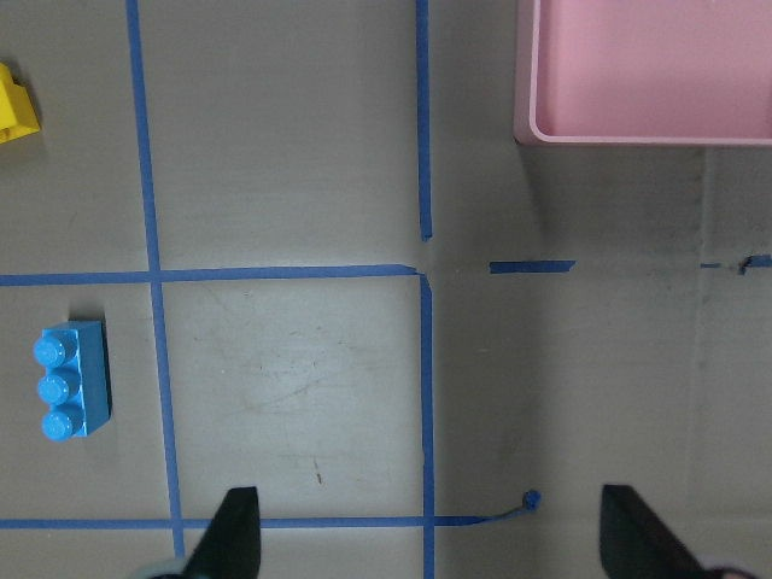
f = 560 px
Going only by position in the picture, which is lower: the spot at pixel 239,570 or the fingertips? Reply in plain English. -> In the picture, the spot at pixel 239,570 appears lower than the fingertips.
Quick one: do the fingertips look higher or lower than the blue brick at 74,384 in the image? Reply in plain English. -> The fingertips are lower in the image.
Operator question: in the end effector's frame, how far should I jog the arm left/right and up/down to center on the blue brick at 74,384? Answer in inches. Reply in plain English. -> Go 11.2 inches left and 2.2 inches down.
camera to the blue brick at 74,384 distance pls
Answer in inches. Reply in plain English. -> Close to 18.8 inches.
